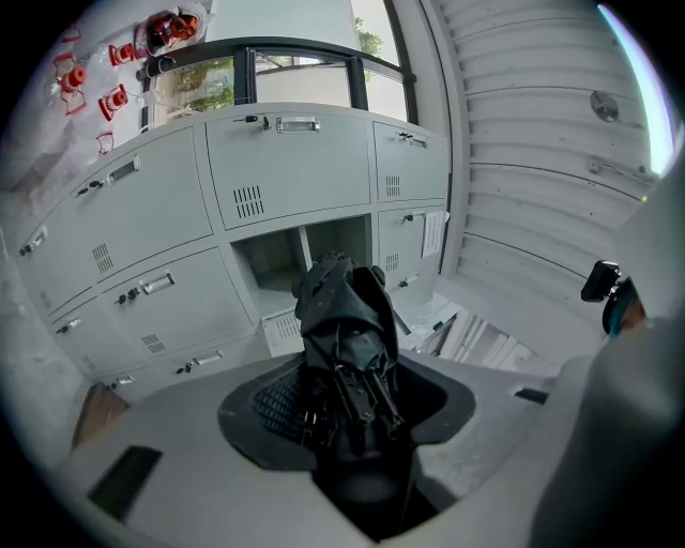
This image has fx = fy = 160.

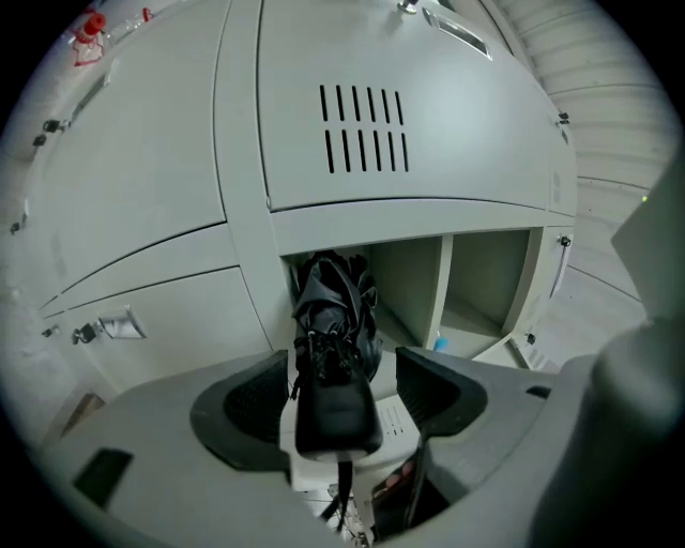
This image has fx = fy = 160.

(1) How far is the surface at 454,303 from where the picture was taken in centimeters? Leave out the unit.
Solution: 41.0
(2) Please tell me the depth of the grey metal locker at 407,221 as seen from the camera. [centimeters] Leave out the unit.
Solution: 11.1
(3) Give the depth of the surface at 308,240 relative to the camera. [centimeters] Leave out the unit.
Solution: 10.2
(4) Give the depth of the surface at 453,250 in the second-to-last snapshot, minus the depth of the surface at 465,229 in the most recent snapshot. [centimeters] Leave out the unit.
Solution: 143.2
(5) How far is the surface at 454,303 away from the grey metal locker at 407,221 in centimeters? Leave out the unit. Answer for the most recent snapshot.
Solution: 42.5
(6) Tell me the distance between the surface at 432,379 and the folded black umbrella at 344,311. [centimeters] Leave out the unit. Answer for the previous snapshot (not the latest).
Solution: 6.0
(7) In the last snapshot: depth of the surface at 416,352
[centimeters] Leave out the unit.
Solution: 9.3
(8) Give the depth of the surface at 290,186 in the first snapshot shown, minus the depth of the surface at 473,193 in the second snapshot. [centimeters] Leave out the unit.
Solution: 24.7
